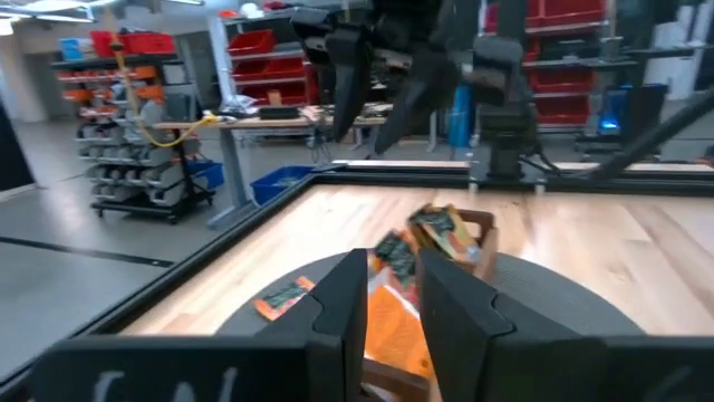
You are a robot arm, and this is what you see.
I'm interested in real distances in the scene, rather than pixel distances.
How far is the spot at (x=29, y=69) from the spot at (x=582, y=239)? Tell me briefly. Somewhere around 6.12 metres.
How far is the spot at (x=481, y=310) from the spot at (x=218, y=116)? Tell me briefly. Somewhere around 2.56 metres.
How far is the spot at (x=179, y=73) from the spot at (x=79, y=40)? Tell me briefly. Somewhere around 0.62 metres.
